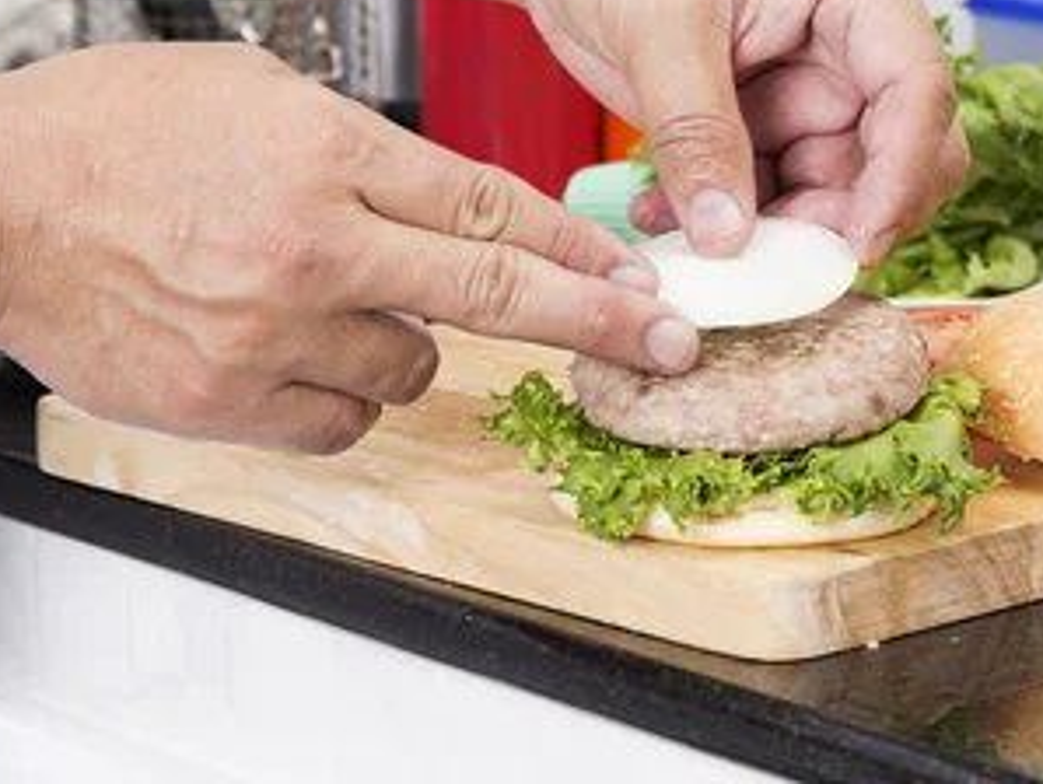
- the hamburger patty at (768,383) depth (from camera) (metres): 1.49
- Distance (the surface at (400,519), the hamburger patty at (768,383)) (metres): 0.14
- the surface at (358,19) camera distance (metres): 2.20
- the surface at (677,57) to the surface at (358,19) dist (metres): 0.66
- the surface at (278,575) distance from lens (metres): 1.55
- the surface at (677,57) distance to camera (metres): 1.56
